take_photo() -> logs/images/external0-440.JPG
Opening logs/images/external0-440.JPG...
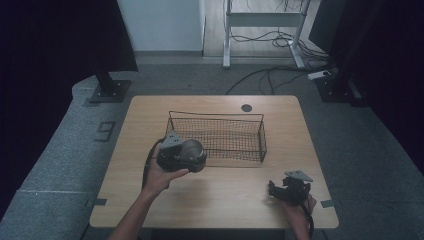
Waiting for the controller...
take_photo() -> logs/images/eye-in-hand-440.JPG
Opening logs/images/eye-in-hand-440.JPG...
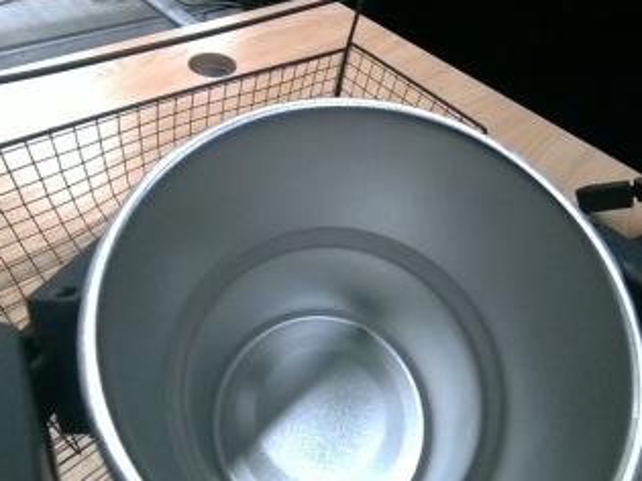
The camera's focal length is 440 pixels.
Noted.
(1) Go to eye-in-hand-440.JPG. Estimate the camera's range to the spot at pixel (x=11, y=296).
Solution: It's roughly 0.265 m from the lens.
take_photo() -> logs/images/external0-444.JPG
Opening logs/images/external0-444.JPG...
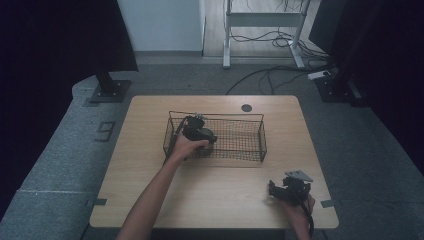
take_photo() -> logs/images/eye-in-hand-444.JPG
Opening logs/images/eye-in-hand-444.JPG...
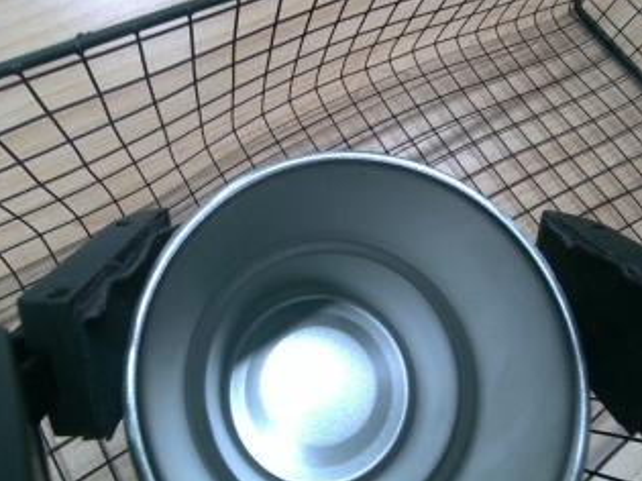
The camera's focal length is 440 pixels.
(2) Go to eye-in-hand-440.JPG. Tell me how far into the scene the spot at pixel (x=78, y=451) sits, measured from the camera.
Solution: Its depth is about 0.213 m.
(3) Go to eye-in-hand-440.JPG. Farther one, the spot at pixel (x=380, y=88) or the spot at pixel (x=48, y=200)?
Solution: The more distant is the spot at pixel (x=380, y=88).
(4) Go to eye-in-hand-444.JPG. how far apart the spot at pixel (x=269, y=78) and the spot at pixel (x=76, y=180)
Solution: Just about 0.090 m.
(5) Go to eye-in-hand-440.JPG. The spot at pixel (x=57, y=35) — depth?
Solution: Roughly 1.629 m from the viewpoint.
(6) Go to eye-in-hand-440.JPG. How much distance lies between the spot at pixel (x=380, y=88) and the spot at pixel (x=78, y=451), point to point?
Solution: 0.414 m or so.
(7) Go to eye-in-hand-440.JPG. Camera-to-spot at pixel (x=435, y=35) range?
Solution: Close to 0.882 m.
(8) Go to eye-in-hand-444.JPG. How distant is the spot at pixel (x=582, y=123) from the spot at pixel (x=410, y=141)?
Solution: The distance is about 0.089 m.
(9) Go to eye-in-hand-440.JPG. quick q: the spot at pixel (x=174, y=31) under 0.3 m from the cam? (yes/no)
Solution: no
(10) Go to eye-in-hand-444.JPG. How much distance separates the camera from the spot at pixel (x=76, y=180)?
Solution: Looks like 0.170 m.
